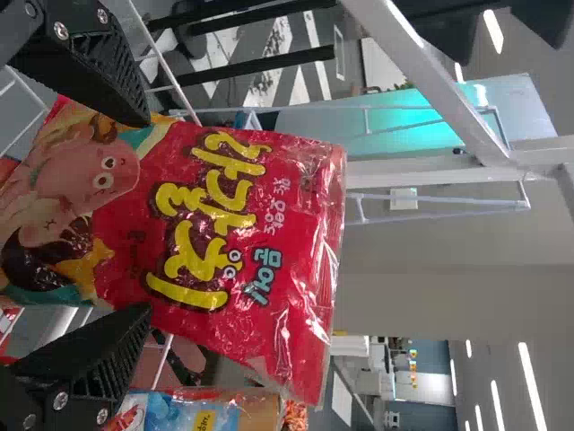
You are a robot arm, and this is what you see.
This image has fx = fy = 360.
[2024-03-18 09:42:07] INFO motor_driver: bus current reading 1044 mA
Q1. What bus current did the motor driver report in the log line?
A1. The motor driver reported a bus current of 1044 mA.

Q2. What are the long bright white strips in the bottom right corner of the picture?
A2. They are lights.

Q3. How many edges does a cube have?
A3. A cube has 12 edges.

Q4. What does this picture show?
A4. A sideways view from a gripper's camera shows a shiny red snack bag with yellow Korean lettering between two black gripper fingers, with white wire racks and a bright indoor space behind it.

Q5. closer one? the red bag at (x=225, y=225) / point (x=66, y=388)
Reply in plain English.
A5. Point (x=66, y=388), by the look of it.

